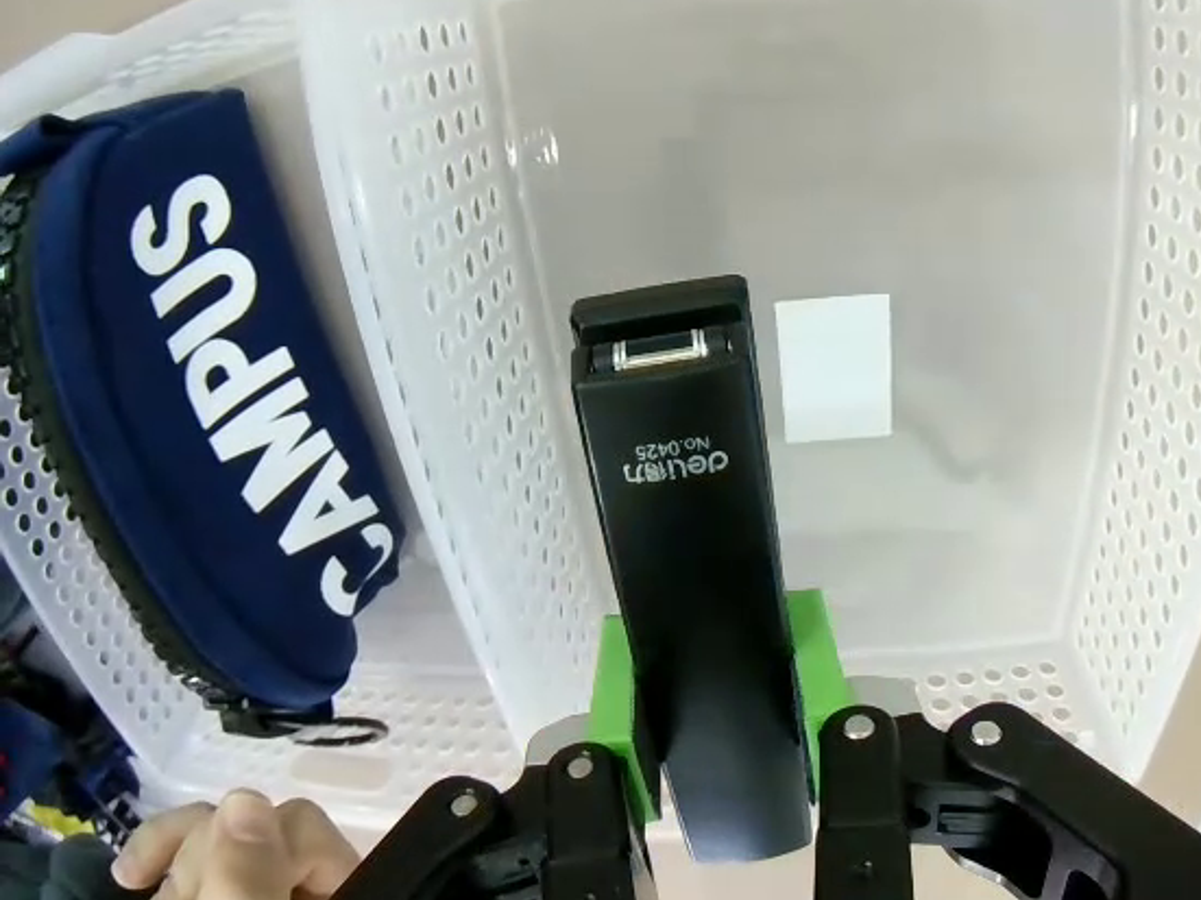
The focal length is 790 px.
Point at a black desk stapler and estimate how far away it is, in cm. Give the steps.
Position in the image: (696, 550)
Endpoints: (616, 584), (780, 562)
Apparent size = √((780 - 616)² + (584 - 562)²) = 165 px
Actual size ≈ 2.6 cm
Depth = focal length · actual size / apparent size = 790 · 2.6 / 165 = 12.4 cm
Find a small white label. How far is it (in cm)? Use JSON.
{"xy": [838, 365], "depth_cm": 24.5}
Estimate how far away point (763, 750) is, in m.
0.136
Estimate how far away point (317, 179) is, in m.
0.218
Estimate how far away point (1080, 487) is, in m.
0.264
